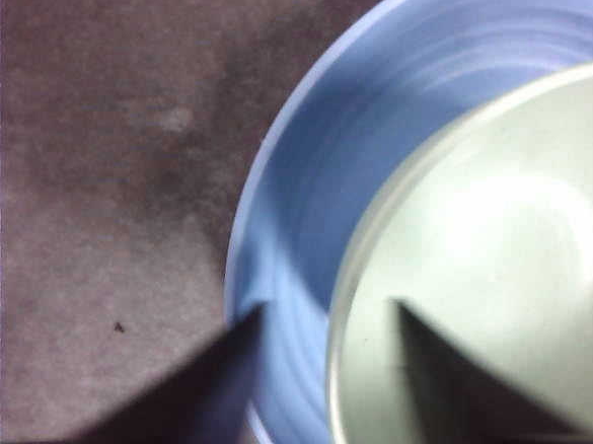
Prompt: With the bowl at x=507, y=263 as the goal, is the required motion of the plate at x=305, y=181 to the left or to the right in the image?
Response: Right.

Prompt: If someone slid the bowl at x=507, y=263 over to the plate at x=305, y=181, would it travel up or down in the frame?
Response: Up.

